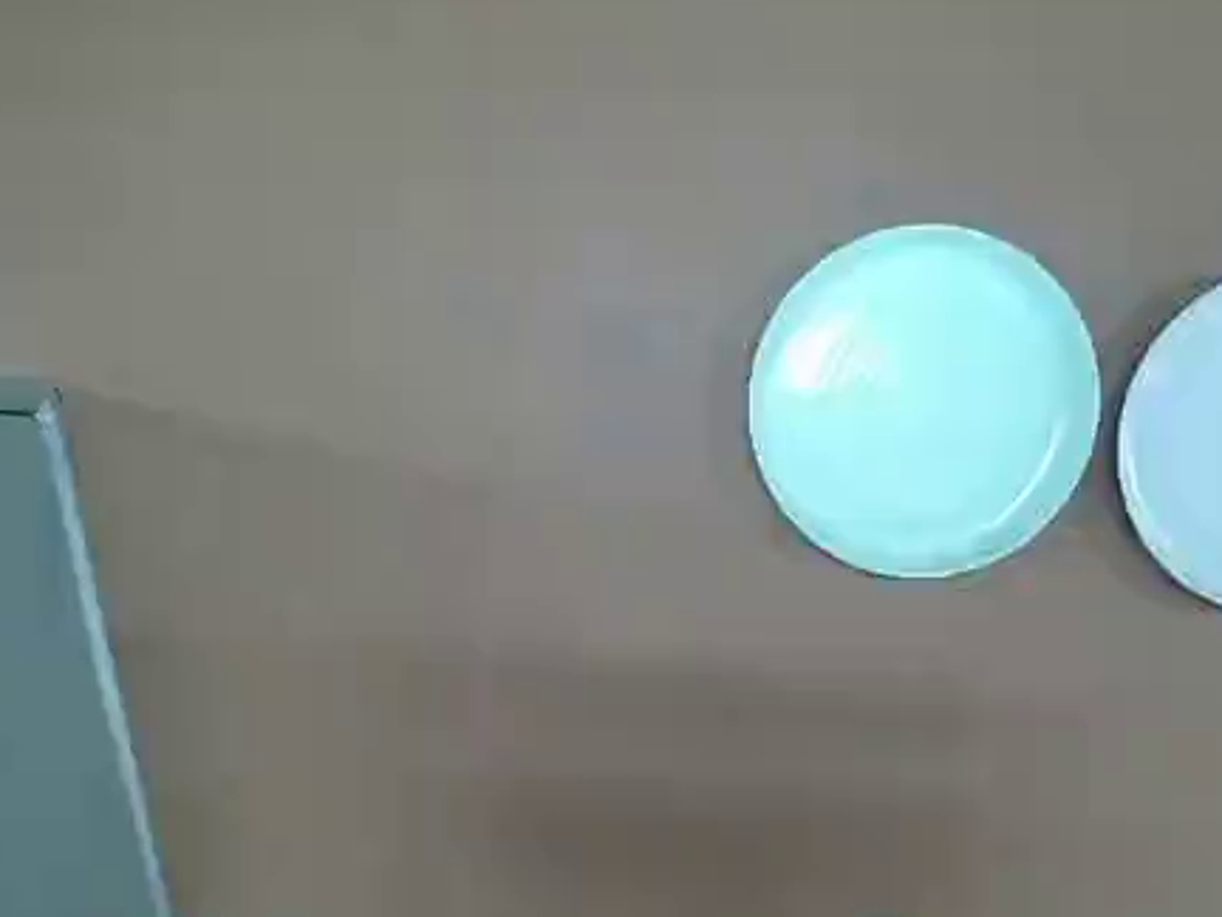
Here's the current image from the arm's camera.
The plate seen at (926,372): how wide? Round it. 18 centimeters
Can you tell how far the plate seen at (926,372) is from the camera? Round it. 59 centimeters
